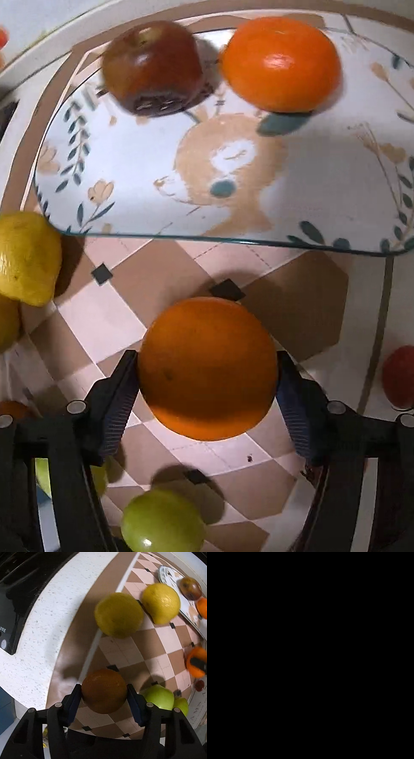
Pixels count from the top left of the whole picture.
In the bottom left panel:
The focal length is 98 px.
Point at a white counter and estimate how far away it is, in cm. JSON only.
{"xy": [39, 631], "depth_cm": 11.3}
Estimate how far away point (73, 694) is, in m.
0.090
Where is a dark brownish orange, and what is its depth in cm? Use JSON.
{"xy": [104, 690], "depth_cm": 9.0}
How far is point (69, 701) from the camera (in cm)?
7.8
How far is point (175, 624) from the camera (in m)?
0.136
